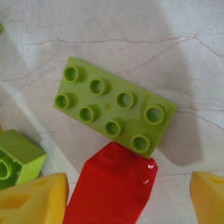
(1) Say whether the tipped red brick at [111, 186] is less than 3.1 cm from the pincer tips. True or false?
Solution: True
